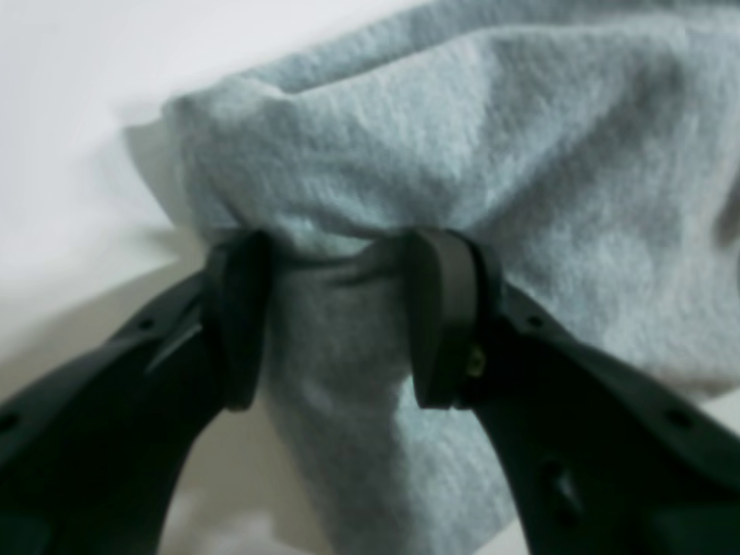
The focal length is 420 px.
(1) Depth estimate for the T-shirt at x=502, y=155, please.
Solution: 12.6cm
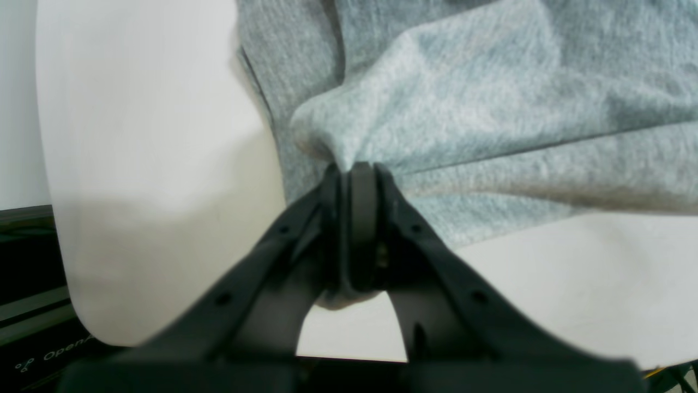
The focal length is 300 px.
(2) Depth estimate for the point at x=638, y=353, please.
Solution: 16.1cm
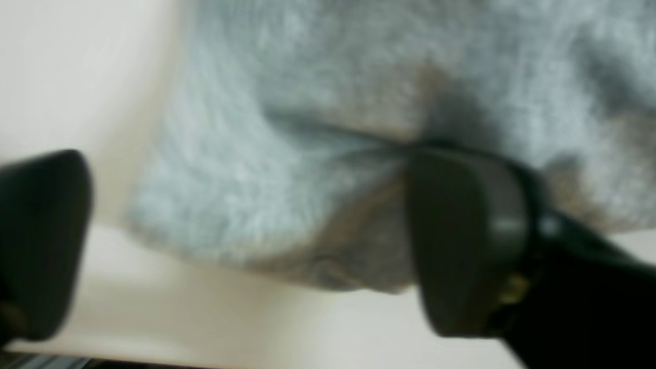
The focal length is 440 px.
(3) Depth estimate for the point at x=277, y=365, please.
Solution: 17.6cm
